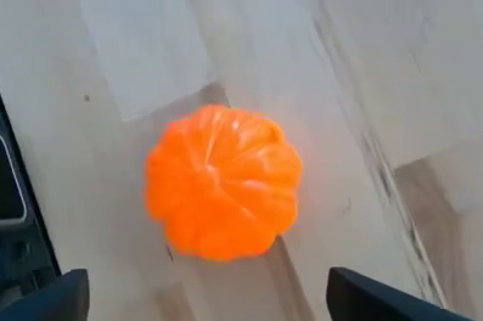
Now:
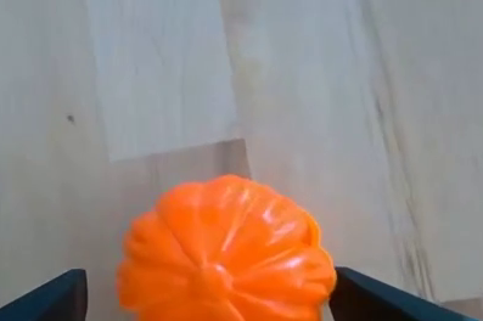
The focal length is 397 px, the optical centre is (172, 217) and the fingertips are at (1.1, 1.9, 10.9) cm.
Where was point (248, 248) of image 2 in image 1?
[226, 150]
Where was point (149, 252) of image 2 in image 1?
[160, 171]
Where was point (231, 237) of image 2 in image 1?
[212, 145]
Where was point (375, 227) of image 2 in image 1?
[334, 123]
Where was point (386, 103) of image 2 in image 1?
[323, 21]
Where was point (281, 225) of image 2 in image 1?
[247, 130]
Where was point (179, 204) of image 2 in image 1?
[174, 133]
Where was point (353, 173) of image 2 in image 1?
[309, 86]
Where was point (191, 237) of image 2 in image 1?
[186, 153]
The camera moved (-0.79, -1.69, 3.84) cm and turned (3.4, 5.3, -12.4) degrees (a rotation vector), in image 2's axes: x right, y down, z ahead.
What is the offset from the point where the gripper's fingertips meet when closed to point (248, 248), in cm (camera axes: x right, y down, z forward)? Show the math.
In image 1: (226, 150)
Lens distortion: small
With the camera's turn undone = (226, 150) rotated by (-3.4, -5.3, 12.4) degrees = (199, 183)
Shift in y = 183 - 248 = -65 px
Pixels from centre = 183 - 217 = -34 px
Depth = (focal length * move down - pixels from centre * move ahead) / shift = (397 * (-1.69) - (-34) * 3.84) / (-65) = (-670.93 - (-130.56)) / (-65) = -540.37 / (-65) = 8.3 cm
Right of the camera = (x - centre x) * depth / focal length = (248 - 172) * 8.3 / 397 = 1.6 cm
Down from the camera = (y - centre y) * depth / focal length = (248 - 217) * 8.3 / 397 = 0.6 cm
Offset = (right, down, depth) - fingertips = (1.6, 0.6, 8.3) - (1.1, 1.9, 10.9) = (0.5, -1.3, -2.6) cm
If I closed now, would that point be between the fingertips? no
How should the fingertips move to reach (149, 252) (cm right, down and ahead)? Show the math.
In image 1: (160, 171)
Lens distortion: small
With the camera's turn undone = (160, 171) rotated by (-3.4, -5.3, 12.4) degrees = (131, 189)
Shift in y = 189 - 252 = -63 px
Pixels from centre = 189 - 217 = -28 px
Depth = (focal length * move down - pixels from centre * move ahead) / shift = (397 * (-1.69) - (-28) * 3.84) / (-63) = (-670.93 - (-107.52)) / (-63) = -563.41 / (-63) = 8.9 cm
Right of the camera = (x - centre x) * depth / focal length = (149 - 172) * 8.9 / 397 = -0.5 cm
Down from the camera = (y - centre y) * depth / focal length = (252 - 217) * 8.9 / 397 = 0.8 cm
Offset = (right, down, depth) - fingertips = (-0.5, 0.8, 8.9) - (1.1, 1.9, 10.9) = (-1.6, -1.1, -2.0) cm
If I closed now, would that point be between the fingertips? maybe
